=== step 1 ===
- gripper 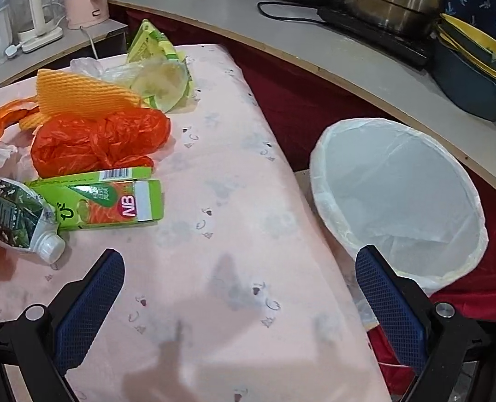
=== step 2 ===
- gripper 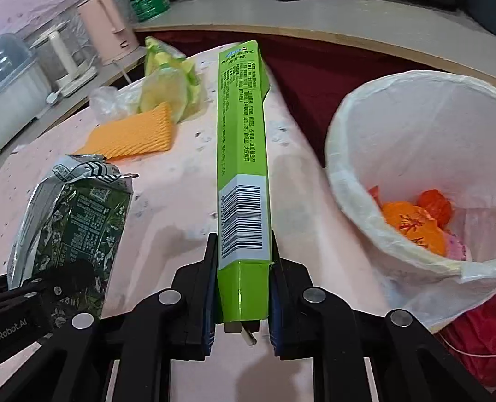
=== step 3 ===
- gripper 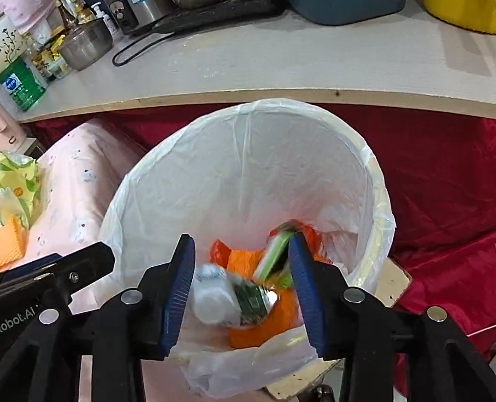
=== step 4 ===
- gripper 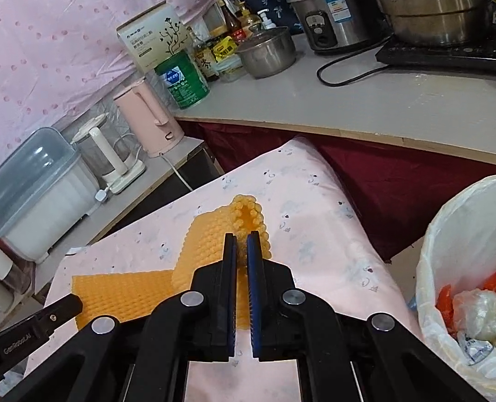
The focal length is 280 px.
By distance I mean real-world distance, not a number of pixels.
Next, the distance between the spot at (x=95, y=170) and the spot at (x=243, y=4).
33.4 inches
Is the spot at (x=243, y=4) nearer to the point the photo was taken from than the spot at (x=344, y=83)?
no
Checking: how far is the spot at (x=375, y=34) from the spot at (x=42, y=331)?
33.9 inches
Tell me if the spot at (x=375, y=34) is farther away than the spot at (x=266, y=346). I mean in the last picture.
yes
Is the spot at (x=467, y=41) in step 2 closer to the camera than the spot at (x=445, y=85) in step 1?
yes
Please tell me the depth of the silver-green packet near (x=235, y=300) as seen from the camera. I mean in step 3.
9.6 inches
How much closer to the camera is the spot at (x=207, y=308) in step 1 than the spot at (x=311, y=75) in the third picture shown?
1.7 inches
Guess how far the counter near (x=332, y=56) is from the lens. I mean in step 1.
18.1 inches
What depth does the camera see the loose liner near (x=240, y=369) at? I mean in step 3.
5.6 inches
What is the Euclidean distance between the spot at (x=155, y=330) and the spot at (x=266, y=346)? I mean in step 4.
1.2 inches
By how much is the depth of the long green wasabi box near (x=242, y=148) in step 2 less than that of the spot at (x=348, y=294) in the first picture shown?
5.2 inches
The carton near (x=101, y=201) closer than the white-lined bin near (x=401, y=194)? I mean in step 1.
yes
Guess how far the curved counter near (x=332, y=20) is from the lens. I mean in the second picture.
15.2 inches
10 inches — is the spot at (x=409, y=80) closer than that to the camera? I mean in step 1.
no
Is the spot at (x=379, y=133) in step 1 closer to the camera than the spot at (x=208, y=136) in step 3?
no
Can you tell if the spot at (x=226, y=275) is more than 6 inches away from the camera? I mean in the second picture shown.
no
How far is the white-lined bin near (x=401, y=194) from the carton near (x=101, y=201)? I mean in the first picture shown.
17.2 inches
